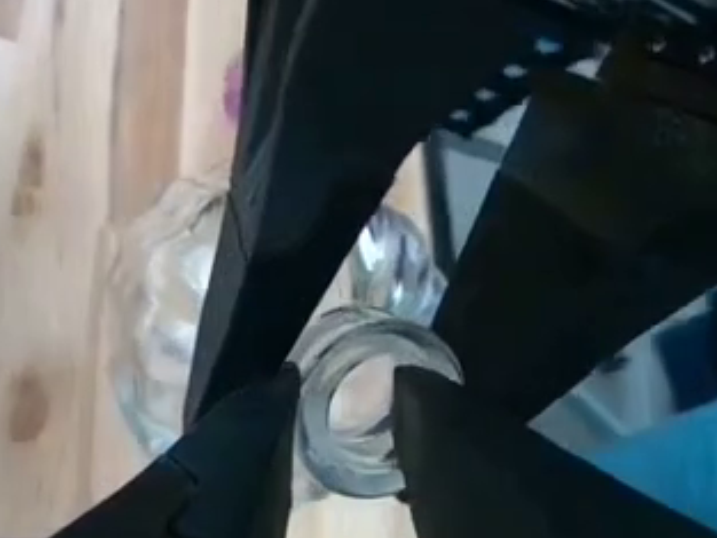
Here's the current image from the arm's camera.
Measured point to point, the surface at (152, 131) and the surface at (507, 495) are 38.3 centimeters apart.
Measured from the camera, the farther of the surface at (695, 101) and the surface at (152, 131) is the surface at (152, 131).
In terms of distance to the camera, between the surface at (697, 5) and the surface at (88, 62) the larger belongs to the surface at (88, 62).
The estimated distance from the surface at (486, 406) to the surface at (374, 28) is 4.5 centimeters.
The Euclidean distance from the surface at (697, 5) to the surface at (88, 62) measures 37.5 centimeters.
